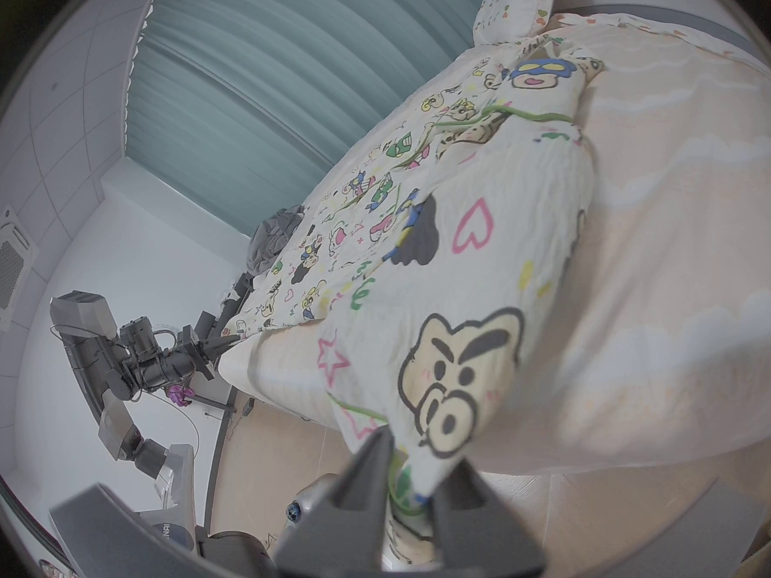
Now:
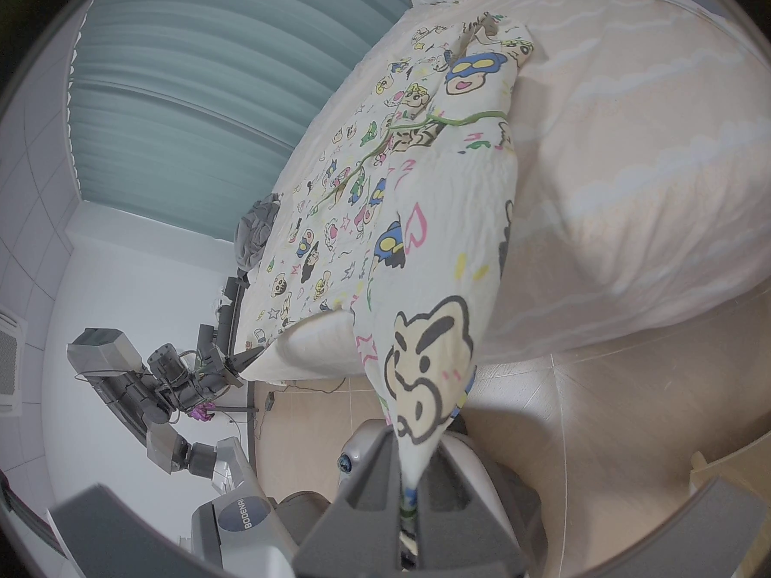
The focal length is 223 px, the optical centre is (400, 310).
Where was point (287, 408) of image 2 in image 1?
[263, 419]
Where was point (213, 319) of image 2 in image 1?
[217, 309]
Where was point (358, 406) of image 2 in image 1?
[329, 450]
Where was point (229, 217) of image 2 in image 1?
[258, 216]
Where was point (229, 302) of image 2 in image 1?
[236, 297]
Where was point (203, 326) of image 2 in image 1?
[204, 314]
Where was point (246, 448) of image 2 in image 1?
[213, 444]
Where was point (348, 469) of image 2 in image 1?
[296, 518]
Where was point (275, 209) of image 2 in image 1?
[297, 221]
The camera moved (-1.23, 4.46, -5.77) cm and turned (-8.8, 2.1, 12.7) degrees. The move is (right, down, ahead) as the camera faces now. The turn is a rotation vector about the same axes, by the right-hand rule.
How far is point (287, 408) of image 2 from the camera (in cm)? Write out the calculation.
In image 1: (263, 419)
Lens distortion: too large to triangulate
Depth by eye: about 152.2 cm
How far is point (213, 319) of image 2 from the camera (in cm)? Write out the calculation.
In image 1: (217, 309)
Lens distortion: too large to triangulate
Depth by eye: about 218.8 cm
